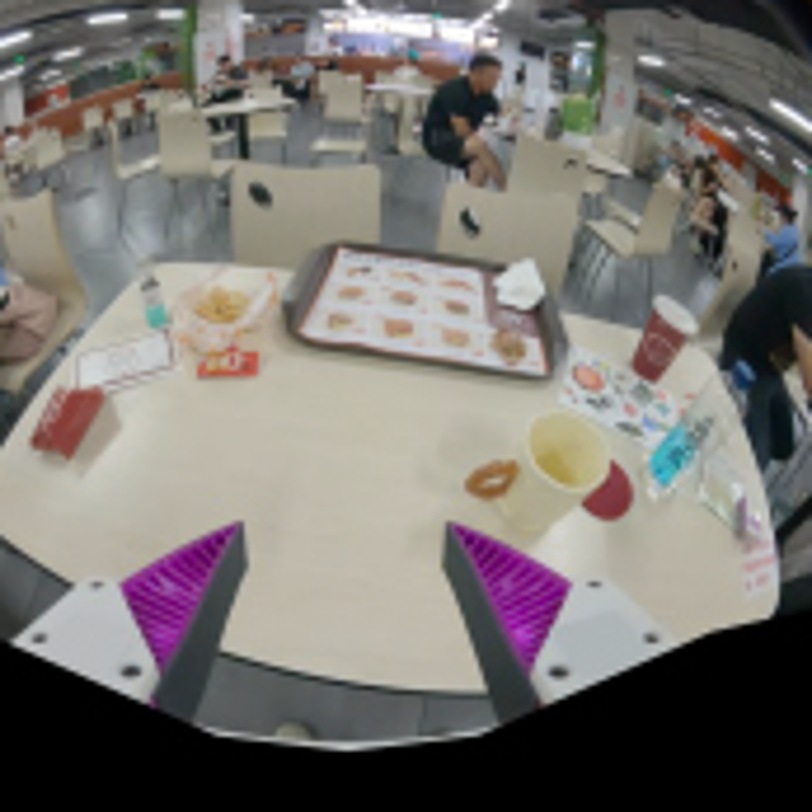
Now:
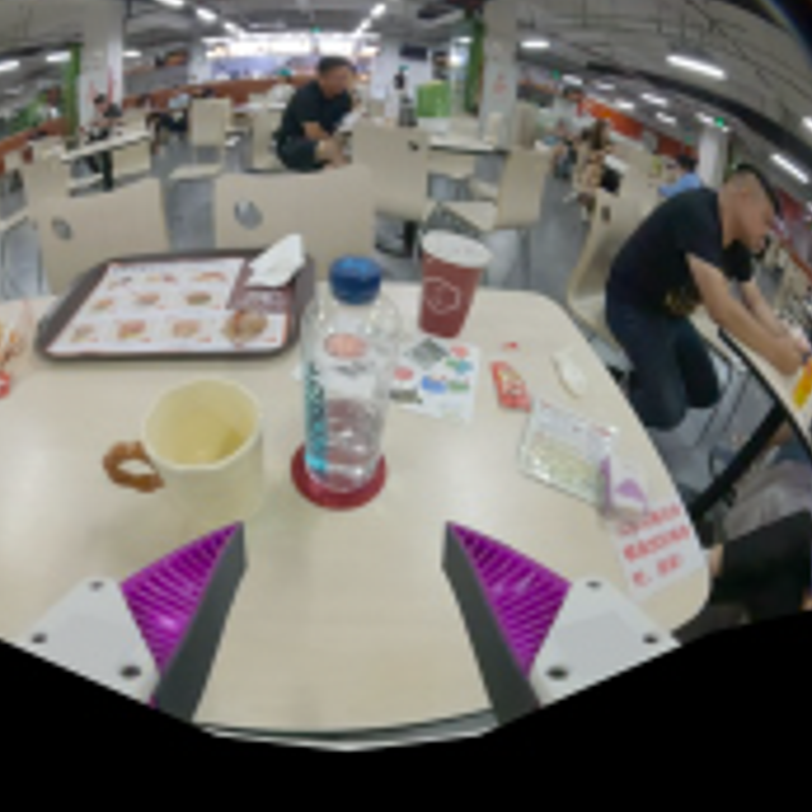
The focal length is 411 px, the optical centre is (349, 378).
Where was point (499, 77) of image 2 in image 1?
[620, 90]
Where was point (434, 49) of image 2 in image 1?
[551, 49]
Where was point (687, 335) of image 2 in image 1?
[779, 392]
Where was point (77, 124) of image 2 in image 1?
[195, 81]
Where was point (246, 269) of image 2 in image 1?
[490, 285]
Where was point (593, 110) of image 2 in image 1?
[700, 133]
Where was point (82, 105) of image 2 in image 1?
[199, 63]
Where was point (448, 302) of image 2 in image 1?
[664, 356]
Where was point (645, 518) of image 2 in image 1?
[757, 544]
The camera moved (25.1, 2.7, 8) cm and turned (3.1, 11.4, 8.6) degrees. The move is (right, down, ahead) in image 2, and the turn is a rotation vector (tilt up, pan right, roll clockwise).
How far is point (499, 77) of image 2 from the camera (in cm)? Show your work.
Same point in image 1: (620, 90)
Lens distortion: too large to triangulate
Depth: about 466.4 cm
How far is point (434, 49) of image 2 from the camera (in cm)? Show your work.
Same point in image 1: (551, 49)
Lens distortion: too large to triangulate
Depth: about 527.4 cm
